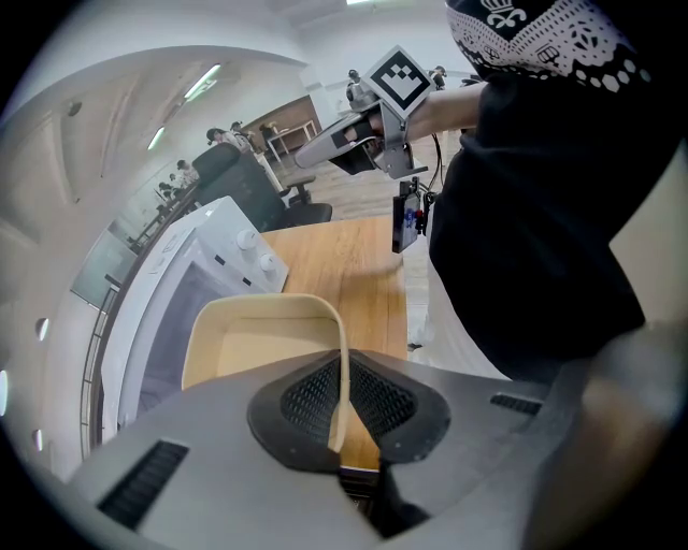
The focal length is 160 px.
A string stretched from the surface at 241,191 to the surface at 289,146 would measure 398.5 centimeters.
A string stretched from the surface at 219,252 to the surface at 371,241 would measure 34.8 centimeters.
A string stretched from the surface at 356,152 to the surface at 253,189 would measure 113.9 centimeters.
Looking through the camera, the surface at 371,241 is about 42.4 centimeters away.
